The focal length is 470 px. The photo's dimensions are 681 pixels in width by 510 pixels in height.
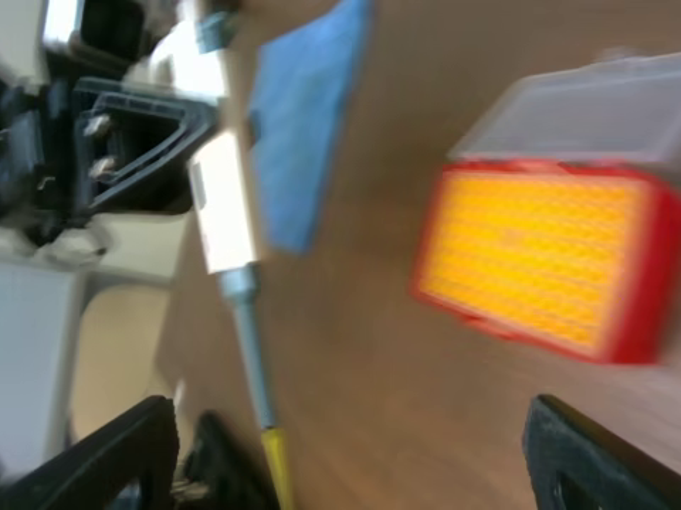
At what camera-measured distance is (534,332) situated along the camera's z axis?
0.225 metres

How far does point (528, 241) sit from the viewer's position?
241mm

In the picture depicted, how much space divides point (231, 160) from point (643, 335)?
214 mm

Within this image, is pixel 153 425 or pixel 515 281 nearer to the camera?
pixel 153 425

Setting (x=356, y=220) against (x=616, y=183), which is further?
(x=356, y=220)

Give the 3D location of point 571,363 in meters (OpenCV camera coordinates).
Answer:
(0.133, 0.063, 0.265)

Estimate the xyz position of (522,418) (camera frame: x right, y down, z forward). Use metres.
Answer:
(0.112, 0.101, 0.282)

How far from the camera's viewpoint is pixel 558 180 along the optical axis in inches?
9.18

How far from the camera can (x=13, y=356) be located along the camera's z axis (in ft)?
3.153

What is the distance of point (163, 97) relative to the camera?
234mm

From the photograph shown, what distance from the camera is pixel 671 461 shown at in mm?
215

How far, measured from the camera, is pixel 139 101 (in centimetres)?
23.6

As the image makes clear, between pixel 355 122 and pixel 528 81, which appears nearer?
pixel 528 81

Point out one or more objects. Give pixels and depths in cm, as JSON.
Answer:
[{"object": "pipette", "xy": [231, 213], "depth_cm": 23.0}, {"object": "blue cloth", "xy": [309, 114], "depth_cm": 62.7}, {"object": "tip box", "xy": [544, 255], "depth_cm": 23.2}]

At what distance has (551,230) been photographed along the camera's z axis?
0.760 ft

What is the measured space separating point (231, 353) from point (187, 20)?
424mm

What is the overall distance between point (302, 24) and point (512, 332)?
63.6 centimetres

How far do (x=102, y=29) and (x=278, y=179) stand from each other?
412 millimetres
